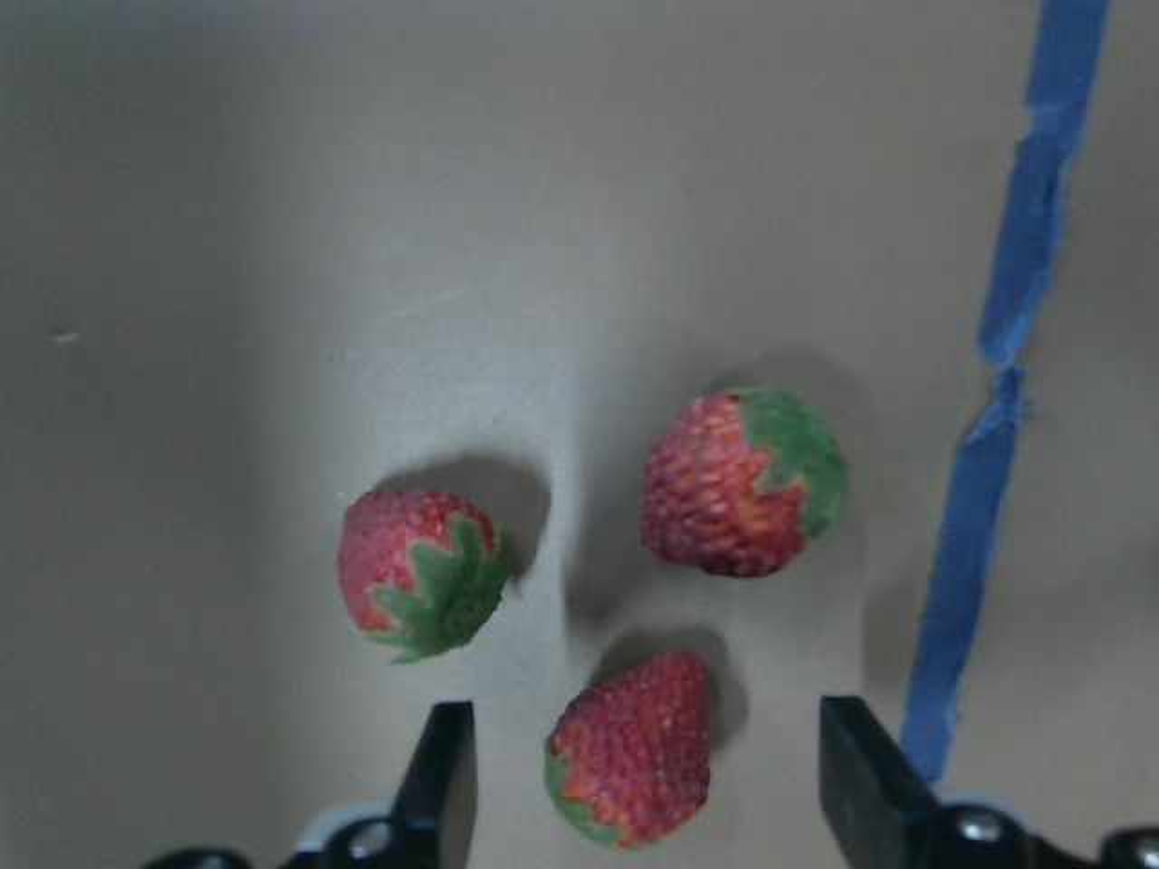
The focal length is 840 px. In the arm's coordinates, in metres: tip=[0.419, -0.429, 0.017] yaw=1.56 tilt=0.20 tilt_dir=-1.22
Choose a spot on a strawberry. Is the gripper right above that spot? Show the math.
Strawberry: pixel (625, 777)
Going straight down, the gripper lands at: (645, 739)
Offset right in the picture ≈ -0.002 m
Offset up in the picture ≈ -0.003 m
Picture right, in the arm's axes = (cos(yaw), sin(yaw)) = (cos(1.56), sin(1.56)) = (0.011, 1.000)
Picture up, in the arm's axes = (-sin(yaw), cos(yaw)) = (-1.000, 0.011)
Move = offset right · picture right + offset up · picture up = -0.002 · (0.011, 1.000) + (-0.003) · (-1.000, 0.011) = (0.003, -0.002) m
Target = tip + move = (0.419, -0.429) + (0.003, -0.002) = (0.422, -0.431) m
Length of the move = √(0.003² + (-0.002)²) = 0.004 m
Lined up (within 0.02 m)? 0.004 < 0.02, so yes
